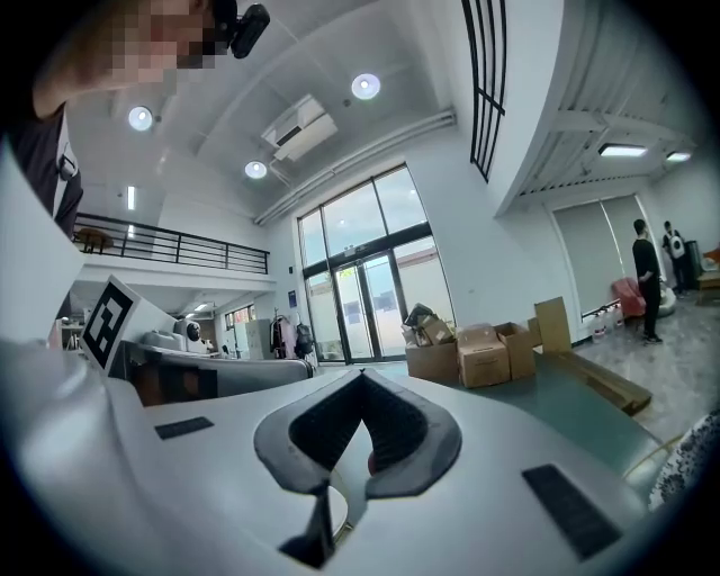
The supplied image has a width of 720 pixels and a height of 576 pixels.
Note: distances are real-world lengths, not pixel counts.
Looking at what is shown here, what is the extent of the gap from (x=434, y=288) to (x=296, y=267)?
3.404 metres

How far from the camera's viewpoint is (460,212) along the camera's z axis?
272.0 centimetres

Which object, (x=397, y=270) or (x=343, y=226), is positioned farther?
(x=343, y=226)

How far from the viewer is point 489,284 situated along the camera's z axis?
2469mm

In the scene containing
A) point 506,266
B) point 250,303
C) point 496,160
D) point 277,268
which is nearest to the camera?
point 496,160

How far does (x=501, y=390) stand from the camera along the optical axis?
1.378 m

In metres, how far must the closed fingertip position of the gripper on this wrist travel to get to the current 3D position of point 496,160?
2.859

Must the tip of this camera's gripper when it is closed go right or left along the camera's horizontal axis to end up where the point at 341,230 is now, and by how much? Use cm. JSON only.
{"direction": "left", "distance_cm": 51.2}

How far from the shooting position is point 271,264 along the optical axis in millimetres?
4750

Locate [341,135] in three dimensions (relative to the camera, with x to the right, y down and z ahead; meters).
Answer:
(-0.531, -3.891, 3.510)

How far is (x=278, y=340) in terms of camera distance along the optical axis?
3.626 meters

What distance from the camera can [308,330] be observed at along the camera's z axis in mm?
3669

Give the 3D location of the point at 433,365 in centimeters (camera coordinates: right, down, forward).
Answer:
(105.1, 115.4, 226.2)

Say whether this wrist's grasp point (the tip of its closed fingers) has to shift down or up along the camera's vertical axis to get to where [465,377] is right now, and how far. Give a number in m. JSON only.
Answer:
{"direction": "down", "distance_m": 1.028}

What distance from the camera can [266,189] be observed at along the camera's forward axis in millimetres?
4655

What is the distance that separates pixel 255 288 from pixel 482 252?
5.237 meters

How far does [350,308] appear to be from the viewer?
392.0 centimetres

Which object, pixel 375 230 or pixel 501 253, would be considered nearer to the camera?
pixel 501 253

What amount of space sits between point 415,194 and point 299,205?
3.092 metres

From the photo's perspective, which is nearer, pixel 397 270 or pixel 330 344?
pixel 397 270

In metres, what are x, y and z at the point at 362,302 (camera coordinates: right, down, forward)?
(0.016, 0.346, 3.769)

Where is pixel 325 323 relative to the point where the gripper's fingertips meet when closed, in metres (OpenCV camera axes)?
(-0.910, 0.877, 4.070)

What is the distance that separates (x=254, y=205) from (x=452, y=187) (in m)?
5.488

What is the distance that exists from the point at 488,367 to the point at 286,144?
5250 millimetres

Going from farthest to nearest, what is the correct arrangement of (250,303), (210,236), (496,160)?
(250,303) > (210,236) > (496,160)

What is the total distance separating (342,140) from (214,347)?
9.047 m

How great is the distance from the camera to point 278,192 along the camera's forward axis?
15.107 ft
